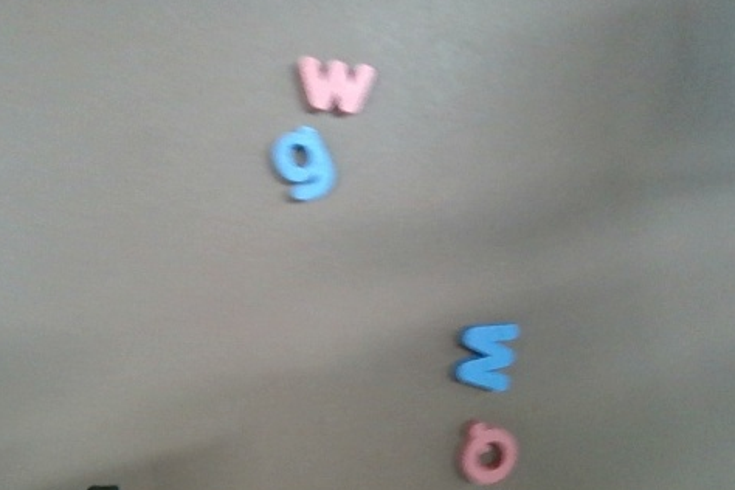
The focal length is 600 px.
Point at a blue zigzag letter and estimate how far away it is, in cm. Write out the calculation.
Pixel: (478, 371)
Endpoints: (480, 387), (491, 324)
Apparent span = √((491 - 480)² + (387 - 324)²) = 64 px
Real span ≈ 3.5 cm
Distance = focal length · real span / apparent span = 600 · 3.5 / 64 = 32.8 cm
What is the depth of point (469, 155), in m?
0.324
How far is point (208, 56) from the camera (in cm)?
28.0
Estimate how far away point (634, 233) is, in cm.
36.0
